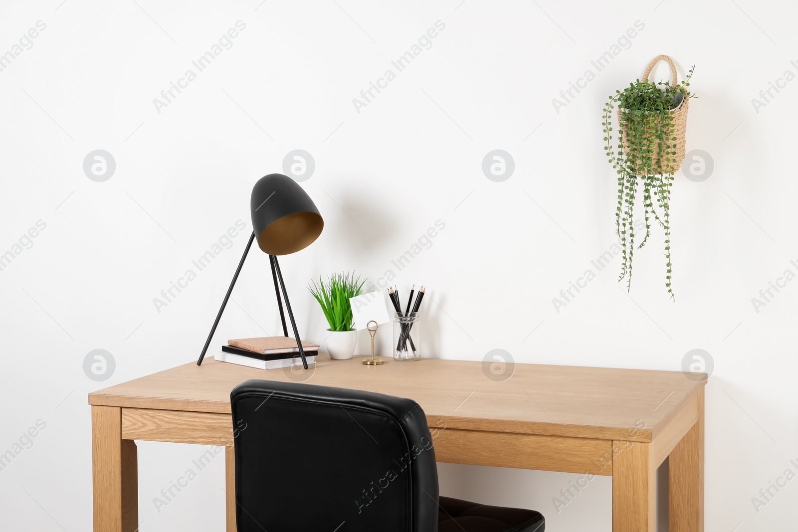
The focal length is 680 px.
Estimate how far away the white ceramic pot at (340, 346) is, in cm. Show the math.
Edge pixels: (325, 342), (356, 342)
Real span across the view ≈ 9.7 cm
Span in pixels = 356 - 325 = 31 px
Depth = focal length * real span / span in pixels = 680 * 9.7 / 31 = 212.8 cm
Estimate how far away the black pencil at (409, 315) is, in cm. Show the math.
Edge pixels: (422, 286), (412, 351)
Real span across the view ≈ 20.2 cm
Span in pixels = sqrt((422 - 412)^2 + (351 - 286)^2) = 66 px
Depth = focal length * real span / span in pixels = 680 * 20.2 / 66 = 208.1 cm
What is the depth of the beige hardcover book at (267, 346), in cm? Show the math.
Edge pixels: (228, 341), (318, 346)
Real span across the view ≈ 27.6 cm
Span in pixels = sqrt((318 - 228)^2 + (346 - 341)^2) = 90 px
Depth = focal length * real span / span in pixels = 680 * 27.6 / 90 = 208.5 cm
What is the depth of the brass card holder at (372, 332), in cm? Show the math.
Edge pixels: (372, 319), (372, 365)
Real span across the view ≈ 13.8 cm
Span in pixels = 365 - 319 = 46 px
Depth = focal length * real span / span in pixels = 680 * 13.8 / 46 = 204.0 cm
